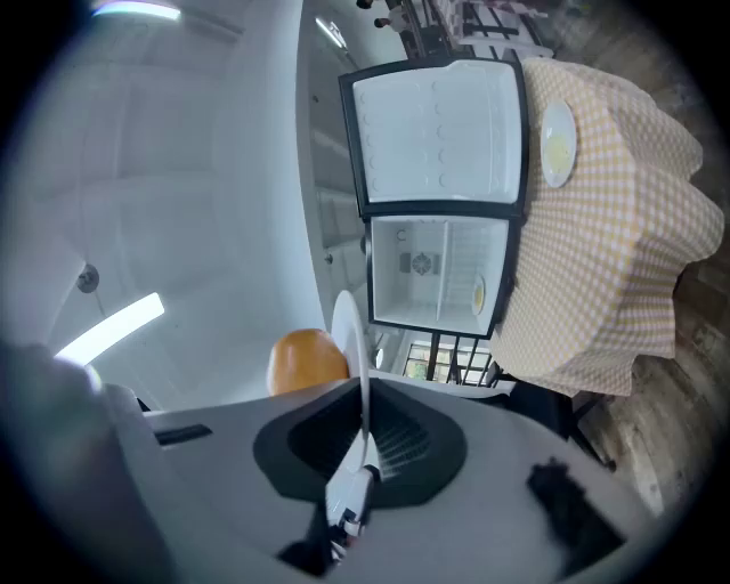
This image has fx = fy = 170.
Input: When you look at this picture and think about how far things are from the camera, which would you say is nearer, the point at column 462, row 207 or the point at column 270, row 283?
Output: point at column 462, row 207
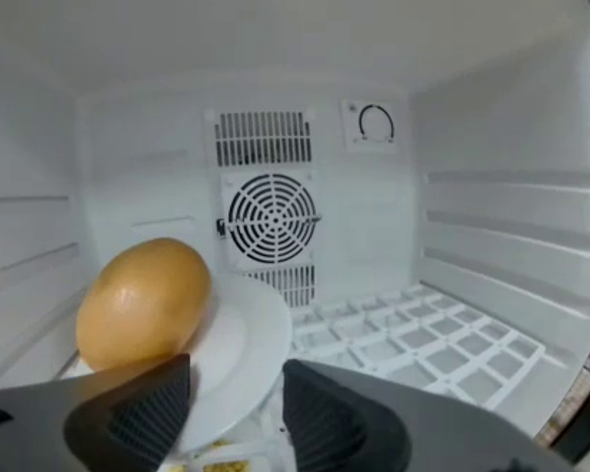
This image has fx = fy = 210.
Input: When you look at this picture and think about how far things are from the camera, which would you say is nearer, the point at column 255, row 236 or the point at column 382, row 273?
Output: point at column 255, row 236
